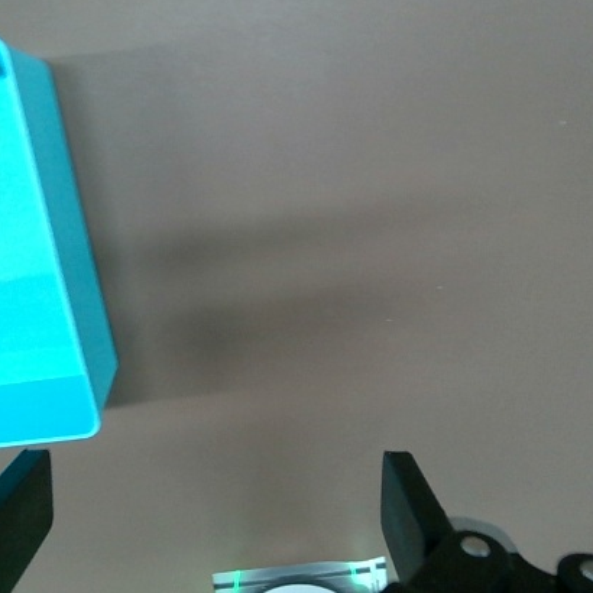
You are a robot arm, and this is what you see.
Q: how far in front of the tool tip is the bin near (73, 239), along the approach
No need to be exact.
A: ~31 centimetres
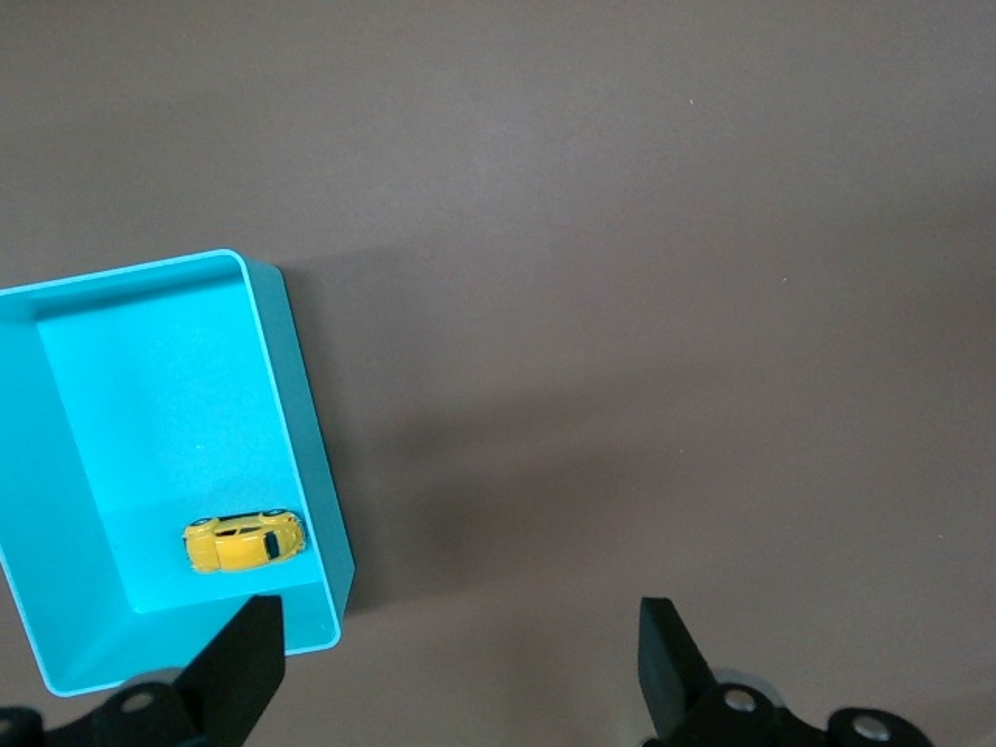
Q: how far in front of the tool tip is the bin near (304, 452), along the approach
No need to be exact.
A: ~32 centimetres
